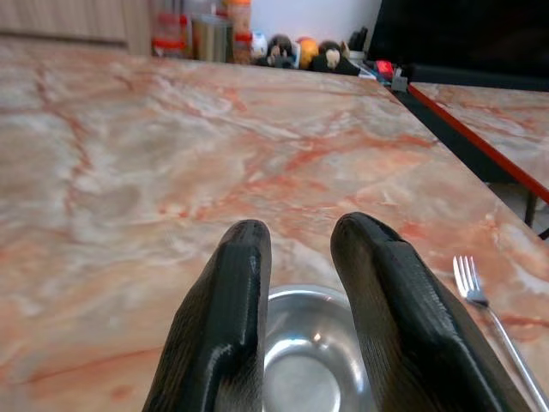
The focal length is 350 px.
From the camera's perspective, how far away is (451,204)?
469 mm

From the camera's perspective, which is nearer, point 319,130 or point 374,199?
point 374,199

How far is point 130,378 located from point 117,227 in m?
0.17

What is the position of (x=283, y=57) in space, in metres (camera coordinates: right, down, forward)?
(0.027, -0.623, 1.425)

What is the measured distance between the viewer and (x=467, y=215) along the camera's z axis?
452mm

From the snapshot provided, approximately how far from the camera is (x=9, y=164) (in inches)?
16.75

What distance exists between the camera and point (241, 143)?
53.9 cm

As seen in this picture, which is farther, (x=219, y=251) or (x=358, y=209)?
(x=358, y=209)

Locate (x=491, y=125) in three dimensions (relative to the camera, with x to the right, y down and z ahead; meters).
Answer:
(0.464, -0.179, 0.747)

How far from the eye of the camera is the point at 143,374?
0.806 ft

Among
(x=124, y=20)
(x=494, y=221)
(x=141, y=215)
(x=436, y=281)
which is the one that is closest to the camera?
(x=436, y=281)

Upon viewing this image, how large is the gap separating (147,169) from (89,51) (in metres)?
0.57

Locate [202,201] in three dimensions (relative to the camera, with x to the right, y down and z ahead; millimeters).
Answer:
(-88, -8, 411)

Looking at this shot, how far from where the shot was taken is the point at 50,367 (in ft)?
0.80

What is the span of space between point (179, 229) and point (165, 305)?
0.319ft

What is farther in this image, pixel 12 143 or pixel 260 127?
pixel 260 127

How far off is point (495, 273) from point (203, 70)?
71.5 centimetres

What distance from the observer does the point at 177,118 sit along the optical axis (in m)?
0.59

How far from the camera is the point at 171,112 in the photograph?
60.2 cm

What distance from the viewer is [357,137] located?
607 millimetres

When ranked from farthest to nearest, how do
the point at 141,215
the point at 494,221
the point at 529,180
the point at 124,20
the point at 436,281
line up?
the point at 124,20 → the point at 529,180 → the point at 494,221 → the point at 141,215 → the point at 436,281

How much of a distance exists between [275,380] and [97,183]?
1.024ft

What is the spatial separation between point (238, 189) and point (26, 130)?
0.33 m
